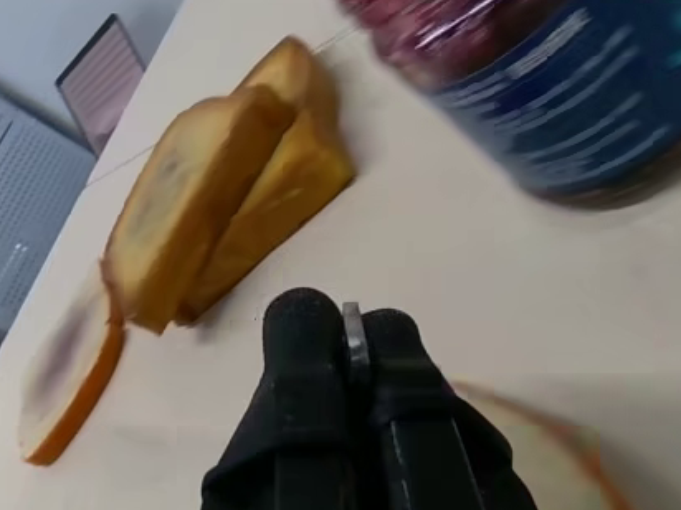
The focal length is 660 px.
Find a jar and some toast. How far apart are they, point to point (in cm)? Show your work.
Jar: at (556, 22), depth: about 11.6 cm
Toast: at (210, 154), depth: about 27.5 cm
Offset across the image: about 7.8 cm
Depth offset = 27.5 - 11.6 = 15.9 cm
Distance = sqrt(offset across the image^2 + depth offset^2) = sqrt(7.8^2 + 15.9^2) = 17.7 cm
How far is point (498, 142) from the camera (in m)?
0.144
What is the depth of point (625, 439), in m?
0.123
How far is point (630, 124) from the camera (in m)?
0.131
